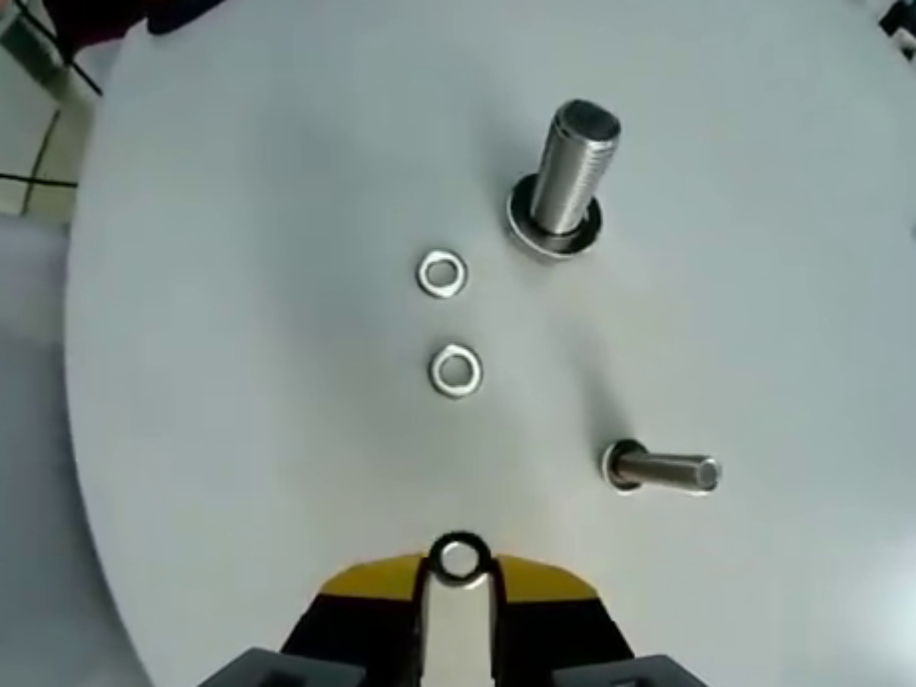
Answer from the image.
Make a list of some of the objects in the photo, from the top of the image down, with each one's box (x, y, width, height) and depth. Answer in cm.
1. large metal bolt: [507, 100, 114, 160], 12.8 cm
2. small metal bolt: [531, 100, 90, 136], 9.2 cm
3. large metal bolt: [601, 439, 119, 56], 13.0 cm

